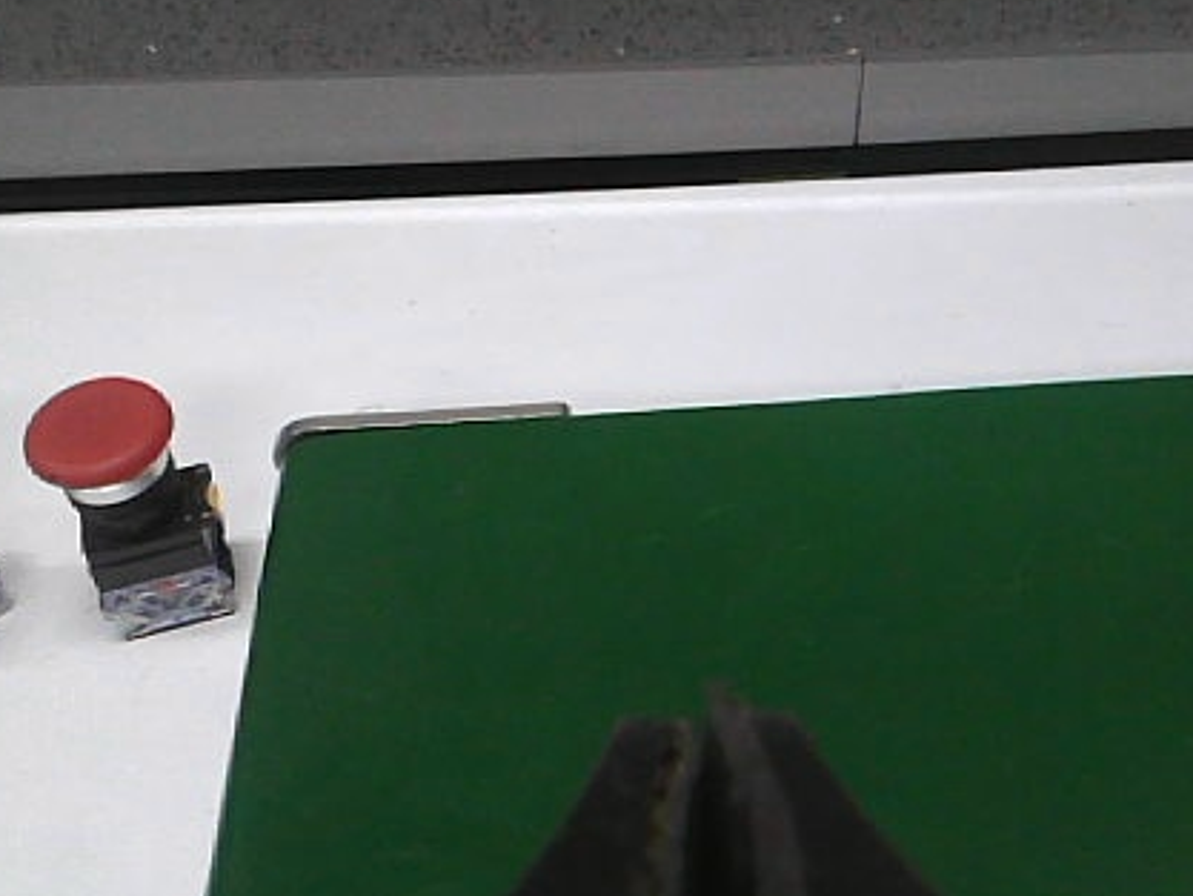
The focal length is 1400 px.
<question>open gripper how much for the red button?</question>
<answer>3.7 centimetres</answer>
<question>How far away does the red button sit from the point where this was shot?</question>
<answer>37.4 centimetres</answer>
